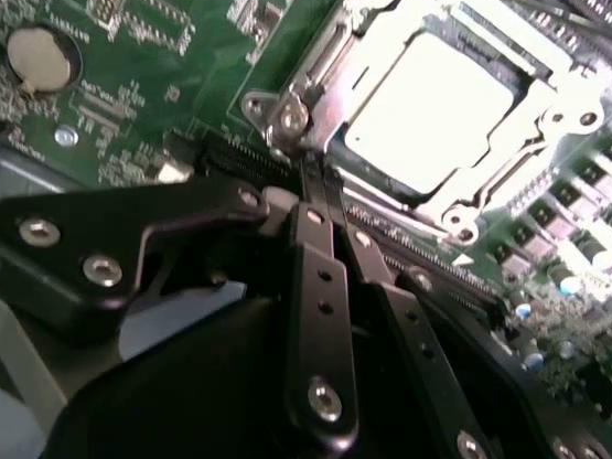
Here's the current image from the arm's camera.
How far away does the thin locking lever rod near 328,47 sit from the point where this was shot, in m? Depth: 0.130 m.
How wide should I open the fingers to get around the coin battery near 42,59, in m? Around 0.022 m, I'd say.
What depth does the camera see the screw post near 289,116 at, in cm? About 14.2 cm.
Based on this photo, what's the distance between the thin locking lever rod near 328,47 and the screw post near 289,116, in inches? About 1.0 in apart.
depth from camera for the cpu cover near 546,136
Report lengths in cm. Somewhere near 14.1 cm.
